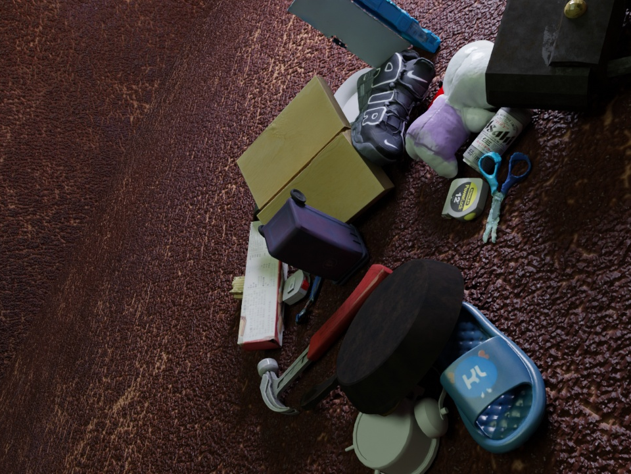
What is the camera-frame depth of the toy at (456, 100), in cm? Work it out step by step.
Edges: (493, 43), (421, 160)
Actual size across the line of sight ≈ 20.7 cm
Apparent size = sqrt((493 - 421)^2 + (160 - 43)^2) = 137 px
Focal length ≈ 600 px
Depth = focal length * actual size / apparent size = 600 * 20.7 / 137 = 90.7 cm
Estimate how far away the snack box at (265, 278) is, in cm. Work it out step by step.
Edges: (259, 221), (248, 349)
Actual size across the line of sight ≈ 24.7 cm
Apparent size = sqrt((259 - 248)^2 + (349 - 221)^2) = 128 px
Depth = focal length * actual size / apparent size = 600 * 24.7 / 128 = 115.8 cm
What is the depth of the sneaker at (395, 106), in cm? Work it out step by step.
Edges: (413, 50), (369, 160)
Actual size across the line of sight ≈ 20.2 cm
Apparent size = sqrt((413 - 369)^2 + (160 - 50)^2) = 118 px
Depth = focal length * actual size / apparent size = 600 * 20.2 / 118 = 102.7 cm
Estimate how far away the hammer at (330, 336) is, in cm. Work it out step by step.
Edges: (374, 264), (275, 412)
Actual size across the line of sight ≈ 28.8 cm
Apparent size = sqrt((374 - 275)^2 + (412 - 264)^2) = 178 px
Depth = focal length * actual size / apparent size = 600 * 28.8 / 178 = 97.1 cm
